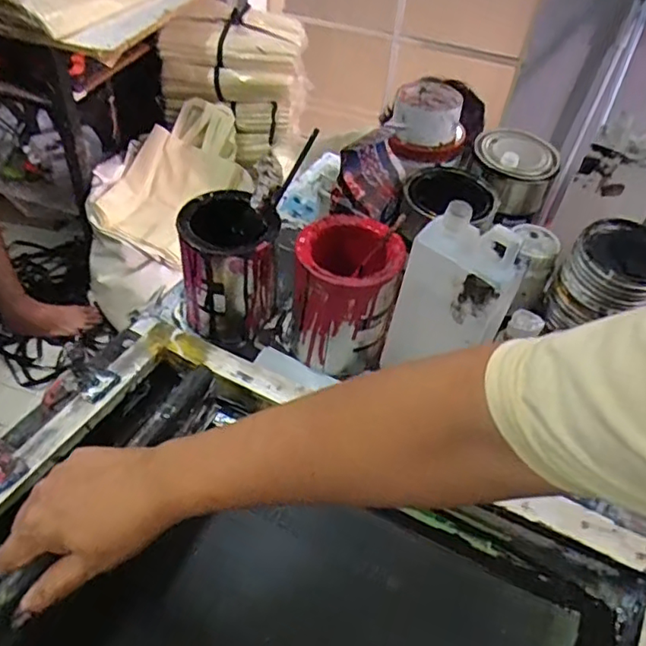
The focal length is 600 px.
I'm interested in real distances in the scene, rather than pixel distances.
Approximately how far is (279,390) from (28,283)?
151.6 centimetres

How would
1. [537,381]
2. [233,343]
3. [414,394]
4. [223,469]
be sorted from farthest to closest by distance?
[233,343] → [223,469] → [414,394] → [537,381]

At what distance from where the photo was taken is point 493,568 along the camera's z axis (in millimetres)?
514

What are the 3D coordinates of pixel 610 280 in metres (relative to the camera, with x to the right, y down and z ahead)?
(0.308, -0.045, 0.639)

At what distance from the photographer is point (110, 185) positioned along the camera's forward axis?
1.757 meters

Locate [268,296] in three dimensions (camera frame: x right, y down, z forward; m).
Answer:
(-0.064, -0.032, 0.698)

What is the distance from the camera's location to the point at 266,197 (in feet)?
2.128

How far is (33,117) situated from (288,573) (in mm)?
1881

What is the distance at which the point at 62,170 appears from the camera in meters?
1.823

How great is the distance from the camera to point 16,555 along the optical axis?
1.317ft

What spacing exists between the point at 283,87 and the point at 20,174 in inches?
33.29

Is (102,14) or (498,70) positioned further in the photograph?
(498,70)

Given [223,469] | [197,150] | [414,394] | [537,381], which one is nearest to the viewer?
[537,381]

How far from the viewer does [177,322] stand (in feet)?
2.400

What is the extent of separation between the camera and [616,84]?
6.253 ft

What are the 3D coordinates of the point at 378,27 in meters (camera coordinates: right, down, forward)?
(0.185, -0.980, 1.980)

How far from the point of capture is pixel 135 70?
177.4 centimetres

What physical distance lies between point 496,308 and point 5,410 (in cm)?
148.9

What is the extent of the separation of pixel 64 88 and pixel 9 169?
0.429 m

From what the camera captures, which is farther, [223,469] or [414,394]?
[223,469]

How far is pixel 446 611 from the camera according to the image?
499 millimetres

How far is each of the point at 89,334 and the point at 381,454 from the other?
1604 mm

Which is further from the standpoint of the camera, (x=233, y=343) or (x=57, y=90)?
(x=57, y=90)
